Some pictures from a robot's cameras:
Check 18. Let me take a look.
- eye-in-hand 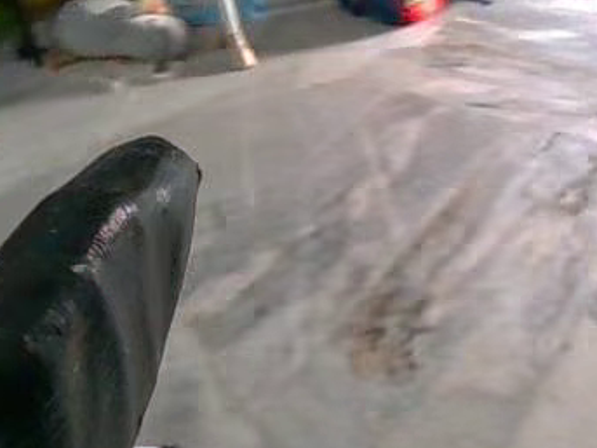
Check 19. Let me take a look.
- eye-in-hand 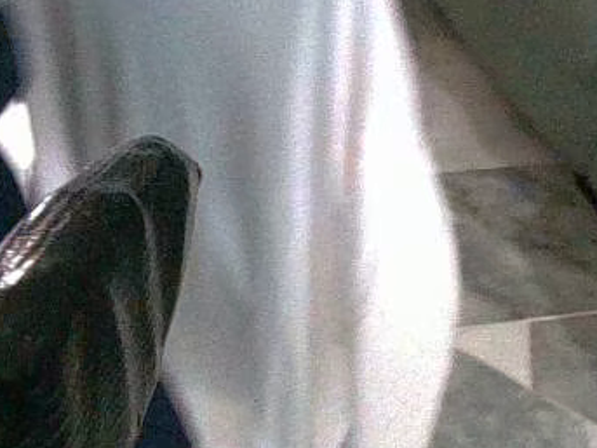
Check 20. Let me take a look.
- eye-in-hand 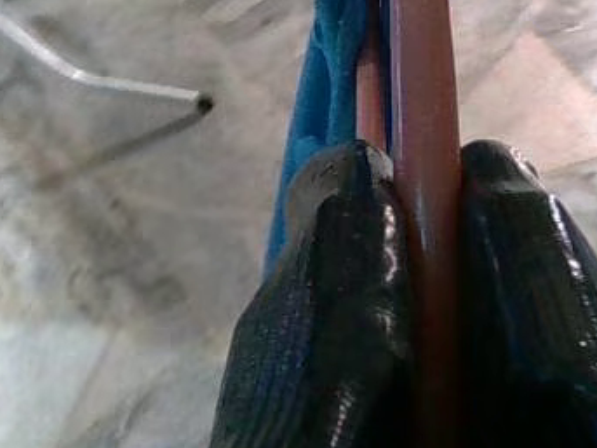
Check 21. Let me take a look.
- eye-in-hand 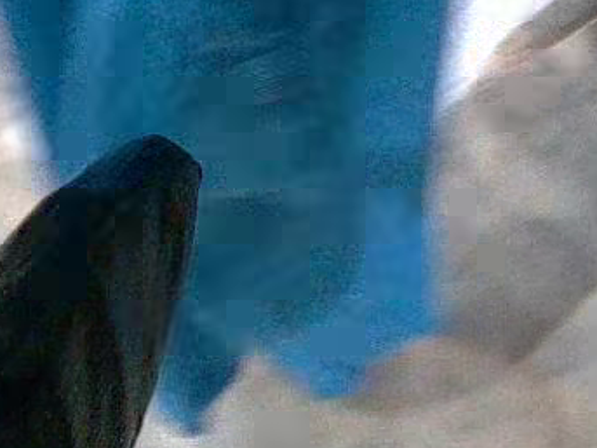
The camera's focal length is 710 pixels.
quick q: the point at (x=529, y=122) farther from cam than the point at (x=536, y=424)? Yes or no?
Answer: Yes
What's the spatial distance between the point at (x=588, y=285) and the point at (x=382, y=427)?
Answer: 31.2 cm
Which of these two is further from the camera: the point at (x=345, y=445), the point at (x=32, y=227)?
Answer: The point at (x=345, y=445)
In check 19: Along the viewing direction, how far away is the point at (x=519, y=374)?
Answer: 84.6 cm
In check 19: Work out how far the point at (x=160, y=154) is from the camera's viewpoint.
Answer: 9.4 cm
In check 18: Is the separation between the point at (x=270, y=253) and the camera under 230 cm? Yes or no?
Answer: Yes
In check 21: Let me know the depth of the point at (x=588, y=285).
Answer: 82.9 cm
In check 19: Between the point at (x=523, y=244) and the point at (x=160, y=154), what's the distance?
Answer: 93.5 cm
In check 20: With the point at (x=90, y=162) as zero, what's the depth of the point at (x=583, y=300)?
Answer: -99.4 cm
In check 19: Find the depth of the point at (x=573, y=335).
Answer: 87.5 cm
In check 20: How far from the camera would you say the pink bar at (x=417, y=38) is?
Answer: 8.9 cm
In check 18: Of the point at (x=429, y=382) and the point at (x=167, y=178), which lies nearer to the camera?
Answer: The point at (x=167, y=178)
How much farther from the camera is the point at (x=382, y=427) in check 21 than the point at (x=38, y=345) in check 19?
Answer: 66.0 cm
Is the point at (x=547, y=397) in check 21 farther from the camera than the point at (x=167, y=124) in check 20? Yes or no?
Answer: No
